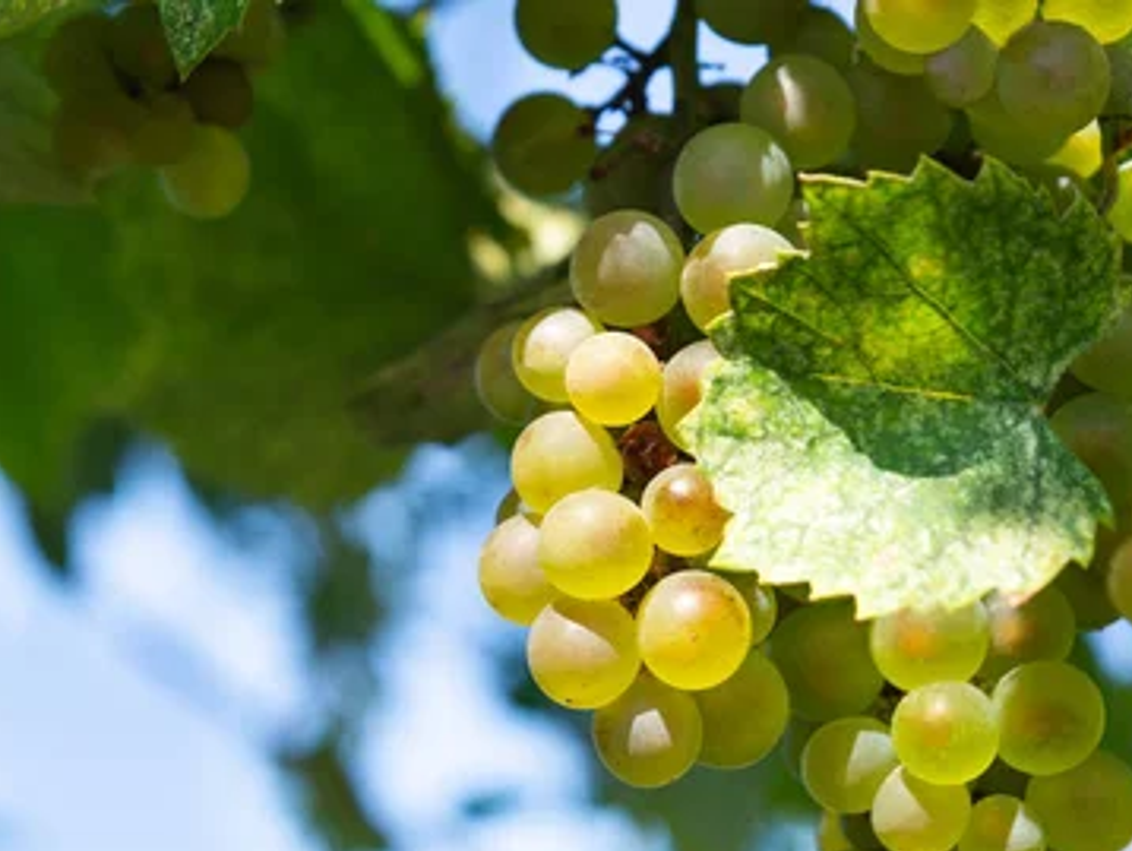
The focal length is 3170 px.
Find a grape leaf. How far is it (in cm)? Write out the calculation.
Position in the image: (912, 393)
Endpoints: (817, 596), (1013, 175)
Apparent size = √((1013 - 817)² + (596 - 175)²) = 464 px
Actual size ≈ 6.4 cm
Depth = focal length · actual size / apparent size = 3170 · 6.4 / 464 = 43.7 cm
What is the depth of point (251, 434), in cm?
82.2
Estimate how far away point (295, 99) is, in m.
0.781
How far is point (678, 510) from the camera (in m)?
0.454
